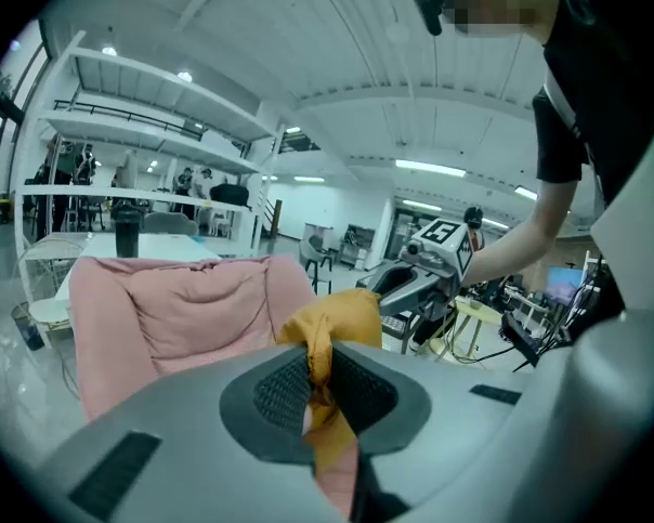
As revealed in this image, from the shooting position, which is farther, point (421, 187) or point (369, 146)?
point (421, 187)

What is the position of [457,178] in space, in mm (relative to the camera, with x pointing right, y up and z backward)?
(3079, 1946, -3034)

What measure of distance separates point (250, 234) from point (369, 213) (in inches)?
146.47

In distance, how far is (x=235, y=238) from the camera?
192.2cm

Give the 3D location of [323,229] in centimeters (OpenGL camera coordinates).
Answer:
(-11.4, 99.8, -496.0)

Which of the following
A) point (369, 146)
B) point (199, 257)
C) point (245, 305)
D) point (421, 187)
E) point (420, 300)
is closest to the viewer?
point (420, 300)

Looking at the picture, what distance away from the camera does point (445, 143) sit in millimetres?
2062

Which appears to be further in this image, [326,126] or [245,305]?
[326,126]

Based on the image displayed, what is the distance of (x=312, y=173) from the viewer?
498.9cm

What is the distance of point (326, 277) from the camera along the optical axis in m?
2.050

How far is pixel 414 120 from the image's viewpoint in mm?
1843

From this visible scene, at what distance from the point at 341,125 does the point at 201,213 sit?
402.4 centimetres

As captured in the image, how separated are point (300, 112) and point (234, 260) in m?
2.855

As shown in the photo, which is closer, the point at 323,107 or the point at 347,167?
the point at 323,107

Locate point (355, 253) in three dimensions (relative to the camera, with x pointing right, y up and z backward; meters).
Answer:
(0.862, 0.226, -4.878)

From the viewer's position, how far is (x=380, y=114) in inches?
76.48

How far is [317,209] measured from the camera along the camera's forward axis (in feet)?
17.027

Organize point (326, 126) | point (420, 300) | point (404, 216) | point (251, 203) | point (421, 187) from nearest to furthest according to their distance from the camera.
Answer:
point (420, 300) → point (251, 203) → point (326, 126) → point (421, 187) → point (404, 216)

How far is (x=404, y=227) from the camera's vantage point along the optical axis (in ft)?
18.363

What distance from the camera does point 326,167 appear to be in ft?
15.189

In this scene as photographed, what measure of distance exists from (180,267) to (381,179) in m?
5.220

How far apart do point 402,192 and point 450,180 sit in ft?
6.191

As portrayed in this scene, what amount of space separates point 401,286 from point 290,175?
6090 millimetres
